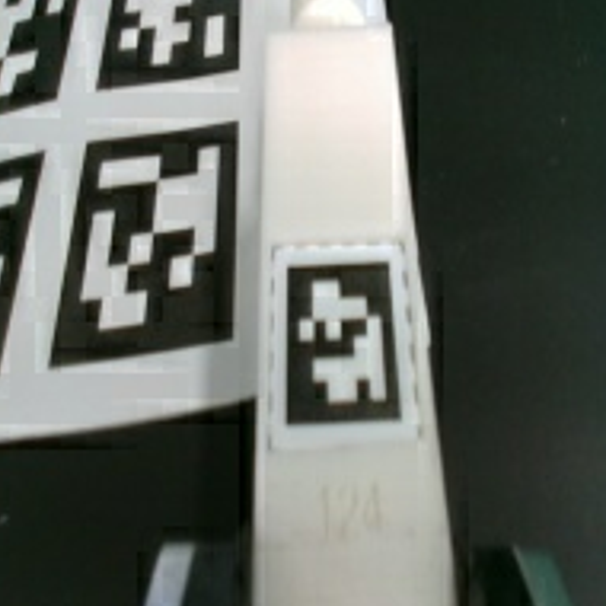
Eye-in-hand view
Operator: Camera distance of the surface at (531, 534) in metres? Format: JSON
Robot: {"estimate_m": 0.103}
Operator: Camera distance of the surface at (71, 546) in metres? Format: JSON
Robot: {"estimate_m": 0.112}
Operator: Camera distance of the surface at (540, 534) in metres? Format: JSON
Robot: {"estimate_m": 0.103}
